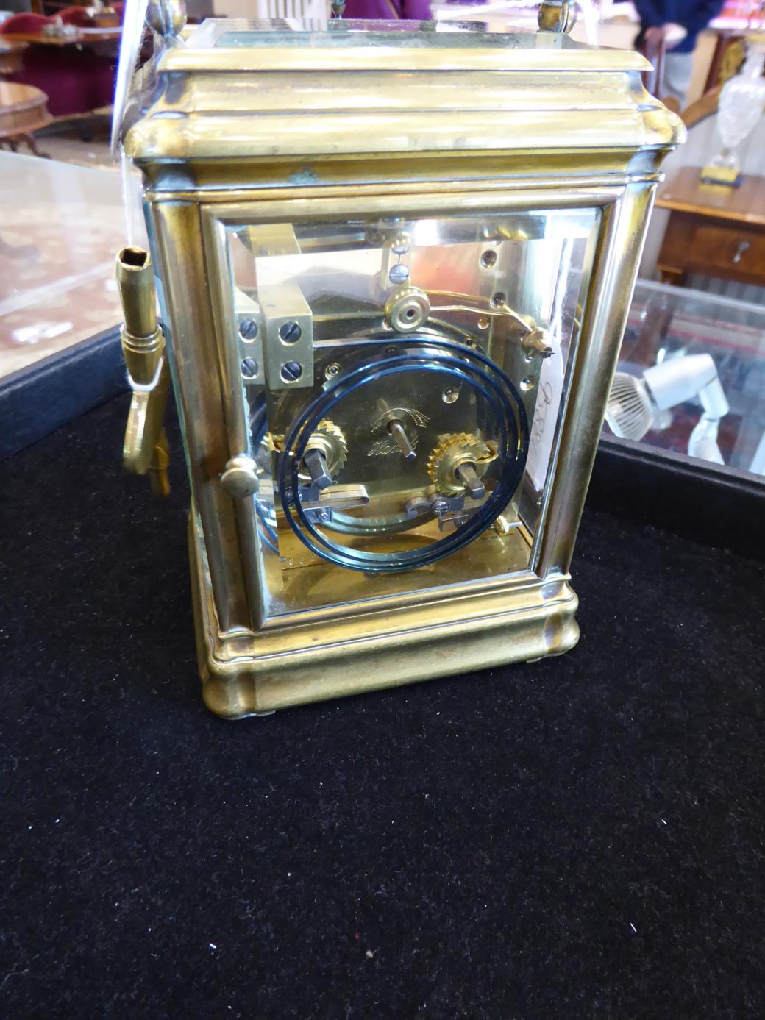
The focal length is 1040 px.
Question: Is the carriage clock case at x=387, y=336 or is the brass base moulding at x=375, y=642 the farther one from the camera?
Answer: the brass base moulding

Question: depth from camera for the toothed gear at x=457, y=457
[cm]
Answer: 24.3 centimeters

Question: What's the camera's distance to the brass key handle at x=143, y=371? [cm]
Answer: 24.0 centimeters

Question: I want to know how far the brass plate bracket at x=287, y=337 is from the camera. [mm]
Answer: 207 millimeters

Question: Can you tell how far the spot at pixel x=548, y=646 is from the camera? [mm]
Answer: 271 millimeters

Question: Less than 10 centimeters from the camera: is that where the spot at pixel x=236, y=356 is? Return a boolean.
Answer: false

